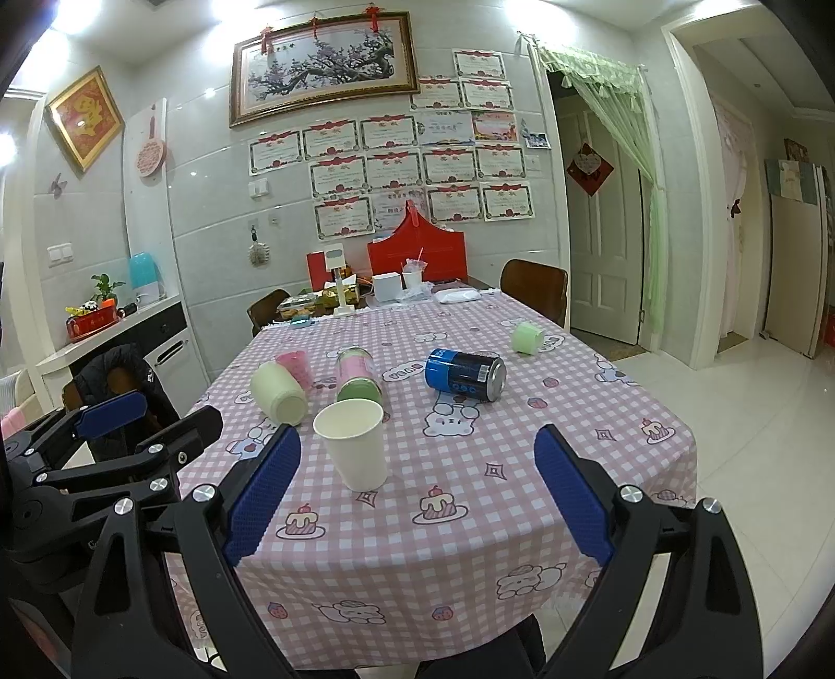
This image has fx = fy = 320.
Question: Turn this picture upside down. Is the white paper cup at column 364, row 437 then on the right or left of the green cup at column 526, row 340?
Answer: right

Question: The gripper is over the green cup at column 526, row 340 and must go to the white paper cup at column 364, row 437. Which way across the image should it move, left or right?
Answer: left

